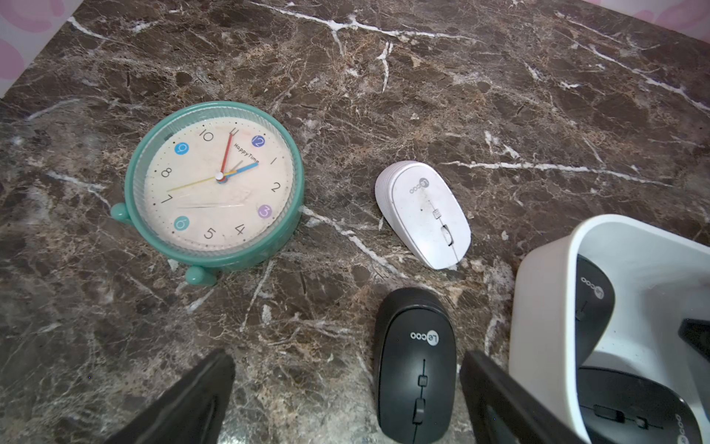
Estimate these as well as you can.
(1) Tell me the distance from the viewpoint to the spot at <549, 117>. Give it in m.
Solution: 0.293 m
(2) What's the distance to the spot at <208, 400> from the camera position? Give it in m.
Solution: 0.079 m
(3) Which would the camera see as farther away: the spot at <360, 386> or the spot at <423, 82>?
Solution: the spot at <423, 82>
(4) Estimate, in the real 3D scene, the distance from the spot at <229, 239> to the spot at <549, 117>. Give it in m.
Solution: 0.366 m
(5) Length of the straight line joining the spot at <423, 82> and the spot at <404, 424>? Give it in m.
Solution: 0.306 m
